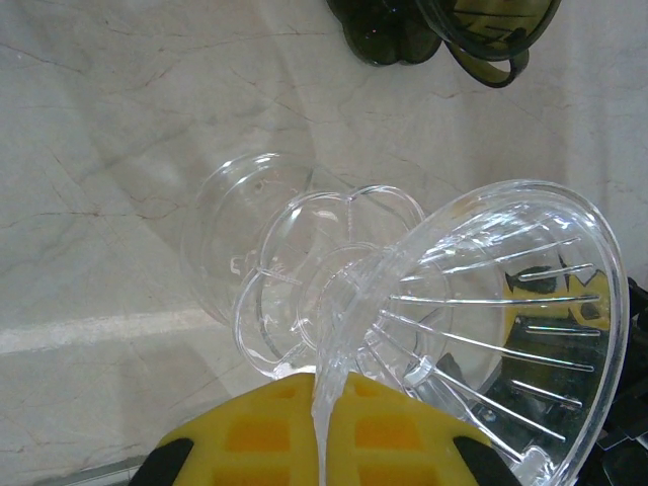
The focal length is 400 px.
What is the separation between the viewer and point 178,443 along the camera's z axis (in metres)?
0.061

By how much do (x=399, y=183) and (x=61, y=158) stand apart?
0.672 ft

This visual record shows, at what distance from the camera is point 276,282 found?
25.7cm

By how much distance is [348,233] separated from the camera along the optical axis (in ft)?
0.899

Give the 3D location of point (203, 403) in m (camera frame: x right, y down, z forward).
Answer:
(-0.074, 0.102, 0.253)

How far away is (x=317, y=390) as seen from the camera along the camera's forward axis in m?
0.079

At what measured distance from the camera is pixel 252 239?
243 millimetres

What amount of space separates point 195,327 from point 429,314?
142 millimetres

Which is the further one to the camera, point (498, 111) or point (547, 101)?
point (547, 101)

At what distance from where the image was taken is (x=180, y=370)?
241 millimetres

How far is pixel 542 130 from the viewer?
342mm

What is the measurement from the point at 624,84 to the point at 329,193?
0.336 meters

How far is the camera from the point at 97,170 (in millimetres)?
196

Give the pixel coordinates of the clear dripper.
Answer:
(496,324)

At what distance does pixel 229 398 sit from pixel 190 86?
19.2 centimetres

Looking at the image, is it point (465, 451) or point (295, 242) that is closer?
point (465, 451)

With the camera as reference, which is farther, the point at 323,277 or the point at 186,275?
the point at 323,277

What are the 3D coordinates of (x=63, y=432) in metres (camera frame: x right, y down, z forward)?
(-0.141, 0.104, 0.217)
